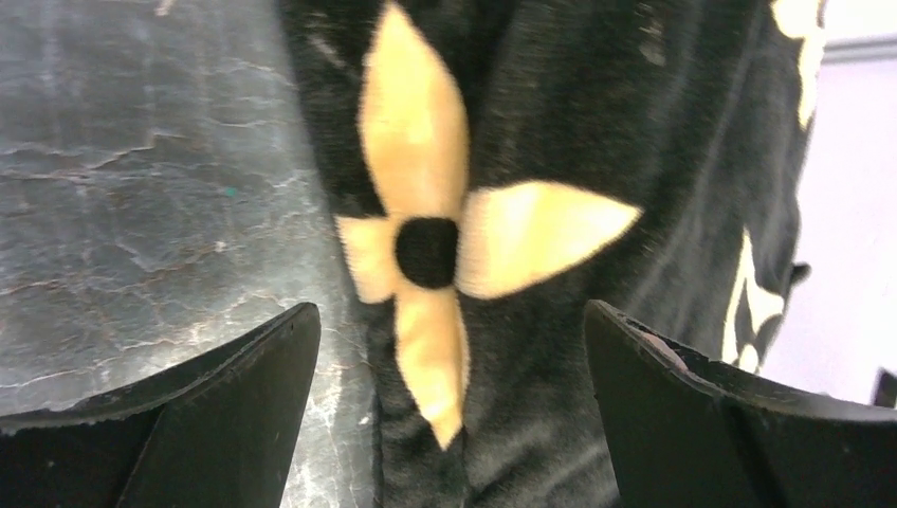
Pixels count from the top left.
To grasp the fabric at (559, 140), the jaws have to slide right.
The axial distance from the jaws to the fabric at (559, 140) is 2.0 inches.
